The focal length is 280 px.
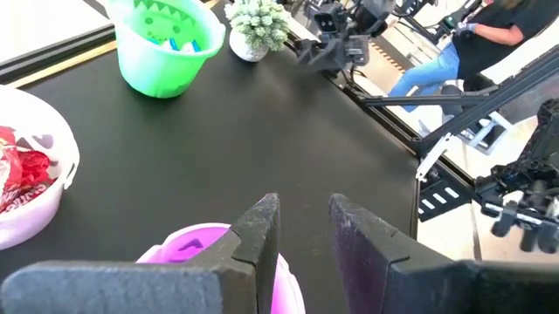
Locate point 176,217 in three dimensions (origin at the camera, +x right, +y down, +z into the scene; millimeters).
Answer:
(-150, 84, 405)

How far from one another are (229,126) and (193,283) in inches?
20.63

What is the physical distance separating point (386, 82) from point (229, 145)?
119.66 inches

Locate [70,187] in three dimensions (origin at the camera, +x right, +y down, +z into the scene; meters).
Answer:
(-0.271, 0.036, 0.360)

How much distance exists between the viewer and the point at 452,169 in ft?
2.923

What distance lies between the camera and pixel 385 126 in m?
0.836

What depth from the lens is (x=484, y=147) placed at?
228.2 centimetres

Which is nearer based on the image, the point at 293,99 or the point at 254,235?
the point at 254,235

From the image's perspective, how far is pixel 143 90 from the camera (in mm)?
472

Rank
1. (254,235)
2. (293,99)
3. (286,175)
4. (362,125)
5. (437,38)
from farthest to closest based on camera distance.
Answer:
1. (437,38)
2. (362,125)
3. (293,99)
4. (286,175)
5. (254,235)

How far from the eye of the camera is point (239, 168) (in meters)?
0.505

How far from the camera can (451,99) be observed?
72.5 cm

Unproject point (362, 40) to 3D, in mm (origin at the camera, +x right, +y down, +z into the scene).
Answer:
(161, -238, 562)

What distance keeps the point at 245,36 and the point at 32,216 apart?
1.621 ft

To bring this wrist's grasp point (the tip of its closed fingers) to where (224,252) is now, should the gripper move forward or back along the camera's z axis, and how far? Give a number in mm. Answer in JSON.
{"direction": "back", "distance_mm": 47}

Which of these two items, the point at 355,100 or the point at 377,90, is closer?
the point at 355,100

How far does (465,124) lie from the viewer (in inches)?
29.07

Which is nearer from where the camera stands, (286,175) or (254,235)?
(254,235)

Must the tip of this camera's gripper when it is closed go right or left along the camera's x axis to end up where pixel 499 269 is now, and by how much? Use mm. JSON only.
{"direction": "right", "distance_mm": 18}

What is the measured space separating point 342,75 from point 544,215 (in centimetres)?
63.5

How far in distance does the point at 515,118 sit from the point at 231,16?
8.236 feet

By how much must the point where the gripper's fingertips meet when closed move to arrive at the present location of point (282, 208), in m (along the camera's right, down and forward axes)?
(-0.008, 0.069, 0.396)

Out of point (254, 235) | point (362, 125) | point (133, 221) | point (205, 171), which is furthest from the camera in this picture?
point (362, 125)

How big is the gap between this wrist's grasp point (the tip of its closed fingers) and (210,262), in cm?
5.7

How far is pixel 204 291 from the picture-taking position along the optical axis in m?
0.035

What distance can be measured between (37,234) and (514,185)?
1051 millimetres

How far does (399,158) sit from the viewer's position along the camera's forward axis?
30.89 inches
